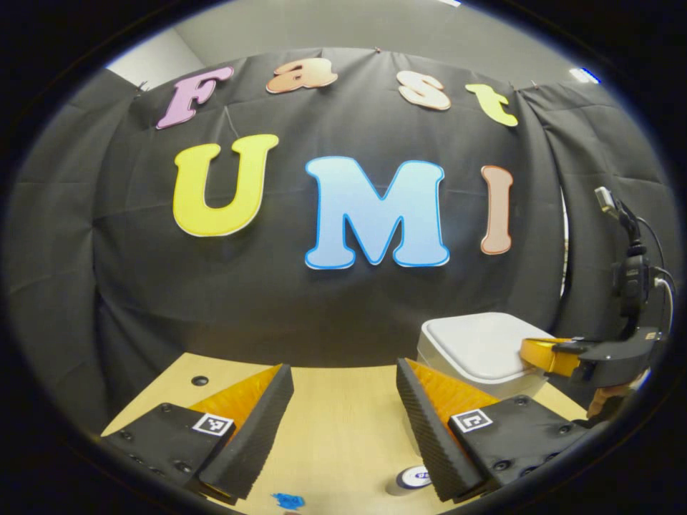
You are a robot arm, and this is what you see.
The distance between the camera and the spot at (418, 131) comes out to 53.0 centimetres.
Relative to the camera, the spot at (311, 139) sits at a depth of 54.0 centimetres.
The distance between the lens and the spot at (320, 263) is 57.4 centimetres.
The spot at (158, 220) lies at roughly 57.5 centimetres from the camera.
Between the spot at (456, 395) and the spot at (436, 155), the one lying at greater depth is the spot at (436, 155).
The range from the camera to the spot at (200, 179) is 54.8 centimetres.
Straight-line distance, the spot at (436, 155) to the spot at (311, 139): 34.1 centimetres.
